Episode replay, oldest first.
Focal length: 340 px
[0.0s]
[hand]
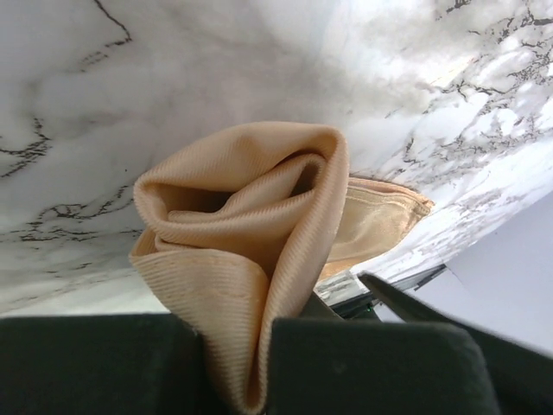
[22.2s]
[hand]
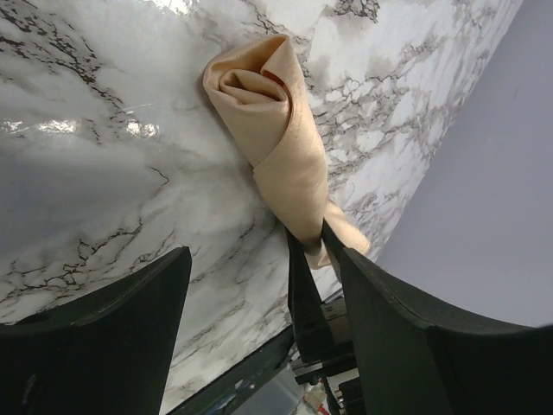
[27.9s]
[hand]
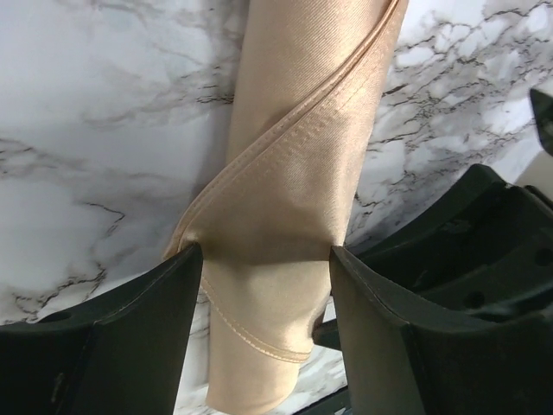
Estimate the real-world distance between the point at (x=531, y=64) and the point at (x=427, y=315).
221 millimeters.
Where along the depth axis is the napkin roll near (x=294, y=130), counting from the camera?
113 millimeters.
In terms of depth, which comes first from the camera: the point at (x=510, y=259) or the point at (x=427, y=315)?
The point at (x=427, y=315).
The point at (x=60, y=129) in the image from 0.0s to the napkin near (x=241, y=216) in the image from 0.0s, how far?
40 millimeters.
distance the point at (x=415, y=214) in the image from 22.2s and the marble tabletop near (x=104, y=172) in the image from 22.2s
762 millimeters.
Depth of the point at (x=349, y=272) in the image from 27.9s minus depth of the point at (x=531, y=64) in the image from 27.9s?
-101 millimeters.
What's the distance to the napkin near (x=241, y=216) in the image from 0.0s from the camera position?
79 millimeters.
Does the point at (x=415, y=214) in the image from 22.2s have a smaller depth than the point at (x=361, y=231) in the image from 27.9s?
No.
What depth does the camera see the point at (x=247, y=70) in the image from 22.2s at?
159 millimeters.
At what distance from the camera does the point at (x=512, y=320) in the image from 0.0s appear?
629 millimeters.
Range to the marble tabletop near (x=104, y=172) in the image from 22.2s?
139 millimeters.
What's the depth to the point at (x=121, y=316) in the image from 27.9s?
76 millimeters.
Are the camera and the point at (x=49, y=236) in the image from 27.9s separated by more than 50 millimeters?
Yes.
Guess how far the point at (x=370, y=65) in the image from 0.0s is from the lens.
92 millimeters.
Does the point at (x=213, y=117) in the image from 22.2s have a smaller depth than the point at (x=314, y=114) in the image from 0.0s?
No.
